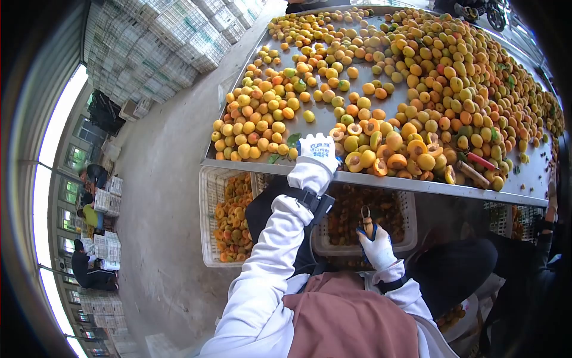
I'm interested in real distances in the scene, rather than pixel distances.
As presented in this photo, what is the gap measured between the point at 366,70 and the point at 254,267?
70.1 cm

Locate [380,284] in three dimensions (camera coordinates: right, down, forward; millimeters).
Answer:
(208, 253, 348)

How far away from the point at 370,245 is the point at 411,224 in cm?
23.2

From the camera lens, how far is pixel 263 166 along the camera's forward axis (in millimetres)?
526

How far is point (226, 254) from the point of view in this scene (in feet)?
2.490

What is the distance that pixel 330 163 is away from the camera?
393 mm

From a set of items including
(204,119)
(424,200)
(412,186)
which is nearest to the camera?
(412,186)

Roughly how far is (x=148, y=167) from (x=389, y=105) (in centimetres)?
242.4

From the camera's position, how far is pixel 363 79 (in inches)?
21.78

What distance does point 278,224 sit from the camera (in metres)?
0.342

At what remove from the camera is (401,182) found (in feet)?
1.198

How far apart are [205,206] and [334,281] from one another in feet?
2.357

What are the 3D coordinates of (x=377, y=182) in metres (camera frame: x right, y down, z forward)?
(0.194, 0.009, 0.388)

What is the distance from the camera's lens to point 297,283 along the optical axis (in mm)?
434

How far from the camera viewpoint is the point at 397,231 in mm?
598

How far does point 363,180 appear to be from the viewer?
0.410m

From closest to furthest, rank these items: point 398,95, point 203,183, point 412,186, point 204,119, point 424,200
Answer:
1. point 412,186
2. point 398,95
3. point 424,200
4. point 203,183
5. point 204,119

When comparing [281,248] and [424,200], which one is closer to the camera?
[281,248]

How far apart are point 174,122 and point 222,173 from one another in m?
1.333

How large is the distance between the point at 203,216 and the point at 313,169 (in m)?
0.697

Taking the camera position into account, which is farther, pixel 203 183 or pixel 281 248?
pixel 203 183

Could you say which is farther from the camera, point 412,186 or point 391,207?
point 391,207

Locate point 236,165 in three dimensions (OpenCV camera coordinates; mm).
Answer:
(-181, -43, 570)
